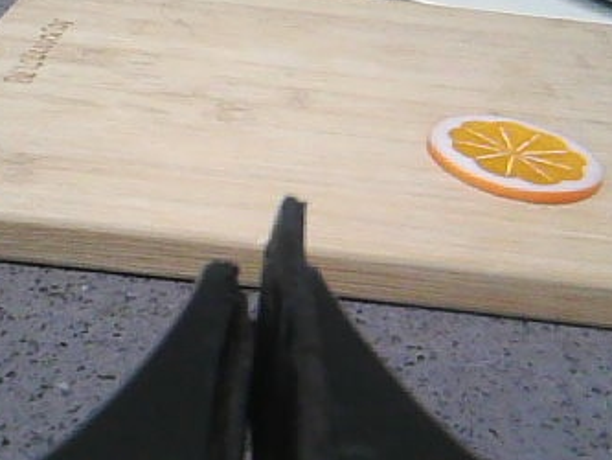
Looking at this photo, what's the depth of the spot at <418, 365>?
Its depth is about 0.244 metres.
How long would a straight line from the spot at <135, 100> to the spot at <473, 26> be?
Roughly 0.194 metres in a straight line.
Give the depth of the spot at <245, 69> relative to the camera.
Maybe 0.360 metres.
Is it the spot at <135, 100> or the spot at <203, 26> that's closer to the camera?
Looks like the spot at <135, 100>.
